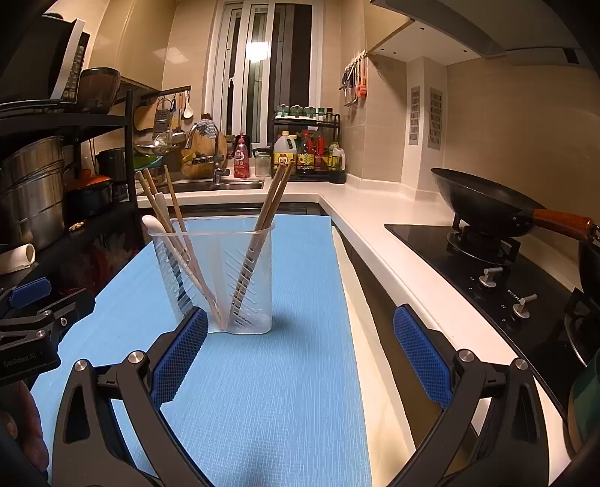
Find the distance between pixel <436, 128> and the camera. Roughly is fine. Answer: 80 cm from the camera.
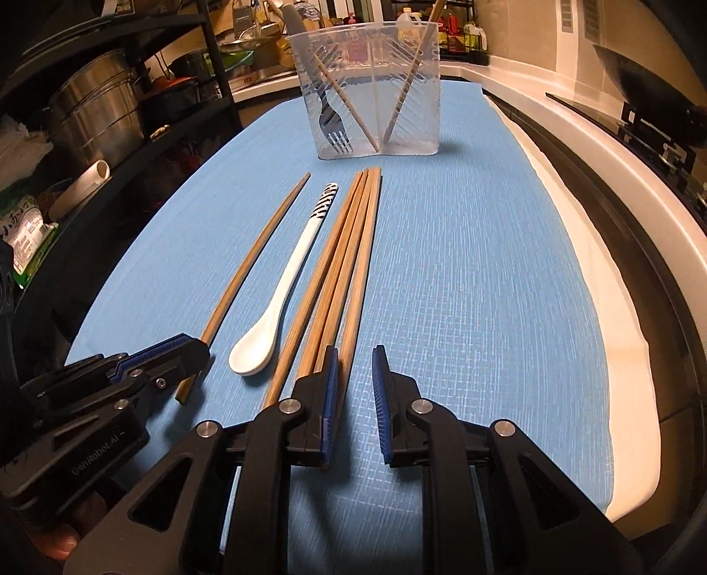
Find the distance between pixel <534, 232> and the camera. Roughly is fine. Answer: 17 cm from the camera.
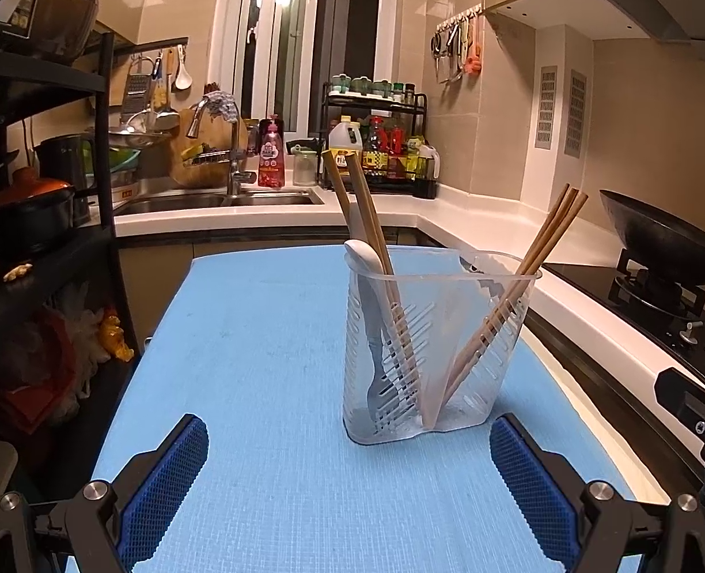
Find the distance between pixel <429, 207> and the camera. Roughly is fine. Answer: 107 cm from the camera.
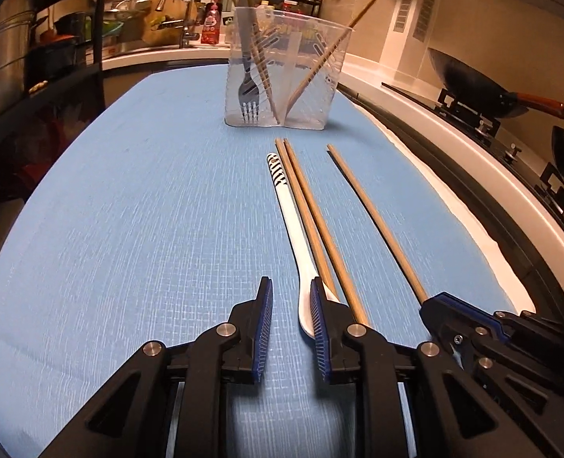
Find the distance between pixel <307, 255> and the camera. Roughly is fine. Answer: 15 cm from the camera.
